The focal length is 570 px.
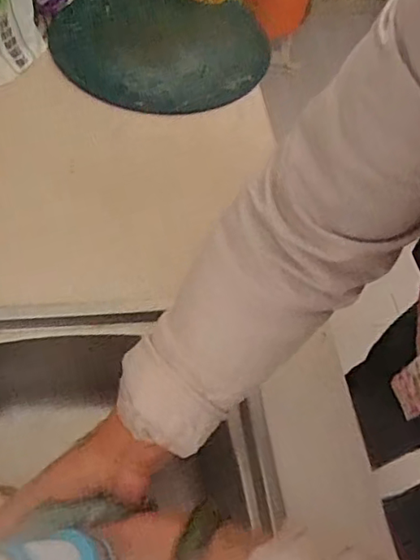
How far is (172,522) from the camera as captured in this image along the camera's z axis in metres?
0.442

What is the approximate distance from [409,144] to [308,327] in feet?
0.550

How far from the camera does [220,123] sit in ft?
3.151

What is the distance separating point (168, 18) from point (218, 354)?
0.622 metres

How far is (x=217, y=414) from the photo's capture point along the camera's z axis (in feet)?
1.484

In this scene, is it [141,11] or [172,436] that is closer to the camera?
[172,436]

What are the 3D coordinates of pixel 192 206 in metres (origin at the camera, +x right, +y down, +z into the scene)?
(-0.032, -0.134, 1.025)

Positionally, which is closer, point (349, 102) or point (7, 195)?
point (349, 102)

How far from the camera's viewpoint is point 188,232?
40.98 inches

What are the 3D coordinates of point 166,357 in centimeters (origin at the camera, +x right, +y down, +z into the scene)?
(-3.4, 5.7, 44.3)

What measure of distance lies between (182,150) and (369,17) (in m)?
1.382

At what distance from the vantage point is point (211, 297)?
42.9cm

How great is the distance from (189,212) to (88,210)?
18.8cm

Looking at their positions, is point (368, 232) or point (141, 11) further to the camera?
point (141, 11)

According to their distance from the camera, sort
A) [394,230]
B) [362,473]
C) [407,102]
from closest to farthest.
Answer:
[407,102]
[394,230]
[362,473]

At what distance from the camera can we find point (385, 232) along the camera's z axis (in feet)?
1.242

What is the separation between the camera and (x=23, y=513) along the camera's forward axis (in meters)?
0.447

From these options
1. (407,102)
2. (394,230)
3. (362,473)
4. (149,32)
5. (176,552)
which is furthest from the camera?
(149,32)

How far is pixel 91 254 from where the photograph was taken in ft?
3.206

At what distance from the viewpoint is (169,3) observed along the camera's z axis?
2.805ft

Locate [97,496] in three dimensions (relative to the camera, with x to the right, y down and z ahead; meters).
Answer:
(-0.090, 0.166, 0.463)

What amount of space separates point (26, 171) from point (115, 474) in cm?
54.2

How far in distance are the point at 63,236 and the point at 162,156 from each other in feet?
0.708
